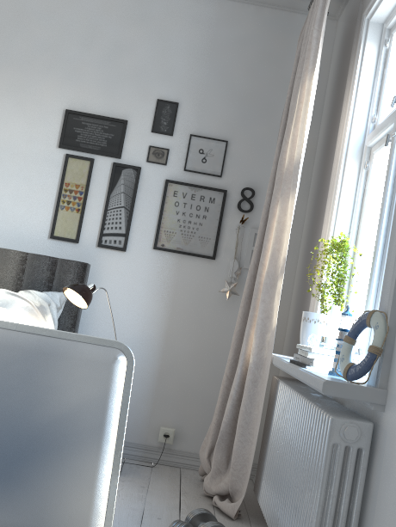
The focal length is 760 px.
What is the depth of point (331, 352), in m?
2.77
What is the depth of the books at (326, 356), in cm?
278.0
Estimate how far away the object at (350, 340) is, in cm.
229.1
